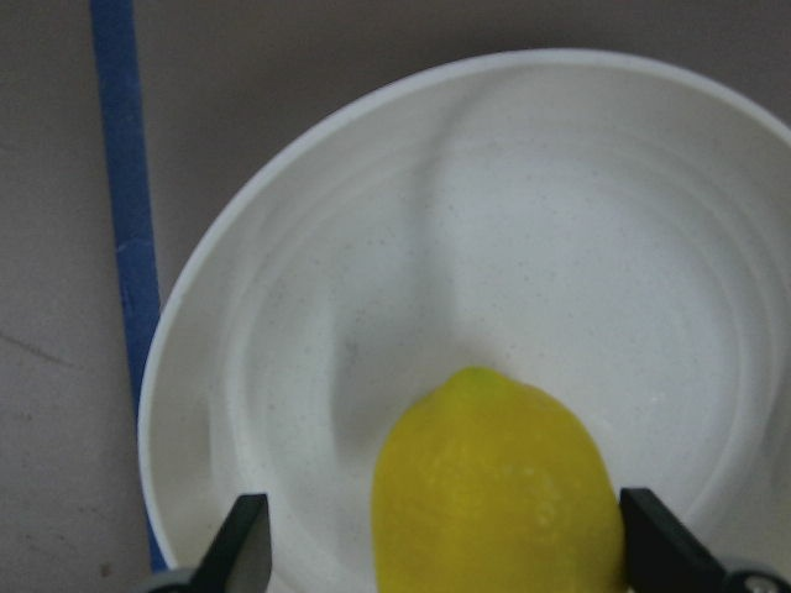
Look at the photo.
From fingertips to the lemon, what's the distance?
Answer:
approximately 4.0 centimetres
